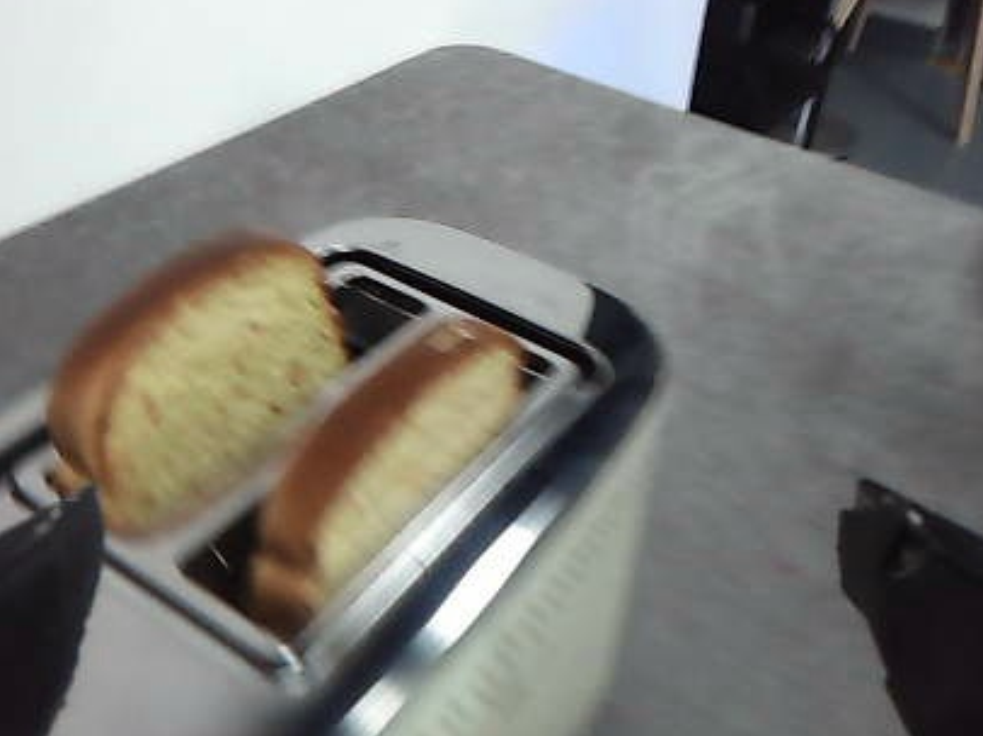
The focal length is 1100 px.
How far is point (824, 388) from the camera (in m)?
0.667
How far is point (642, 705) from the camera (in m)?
0.474
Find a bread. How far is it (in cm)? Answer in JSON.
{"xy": [182, 383], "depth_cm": 32.3}
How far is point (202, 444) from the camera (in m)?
0.332
